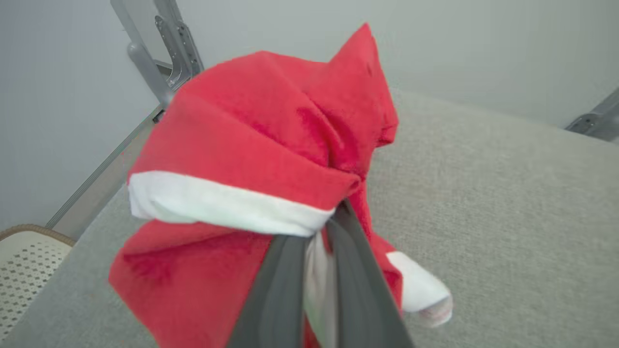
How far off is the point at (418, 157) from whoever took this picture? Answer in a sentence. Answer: Relative to the camera, the point at (418, 157) sits at a depth of 193 mm.
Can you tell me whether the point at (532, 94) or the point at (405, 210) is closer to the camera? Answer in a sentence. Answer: For the point at (532, 94) versus the point at (405, 210), closer to the camera is the point at (405, 210).
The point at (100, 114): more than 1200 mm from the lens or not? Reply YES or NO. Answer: NO
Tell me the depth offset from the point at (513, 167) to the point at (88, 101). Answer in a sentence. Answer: The front-to-back separation from the point at (513, 167) back to the point at (88, 101) is 264 mm.
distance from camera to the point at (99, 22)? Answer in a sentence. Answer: The depth of the point at (99, 22) is 418 mm.
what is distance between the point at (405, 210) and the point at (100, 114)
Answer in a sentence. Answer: Taking depth into account, the point at (405, 210) and the point at (100, 114) are 615 mm apart.
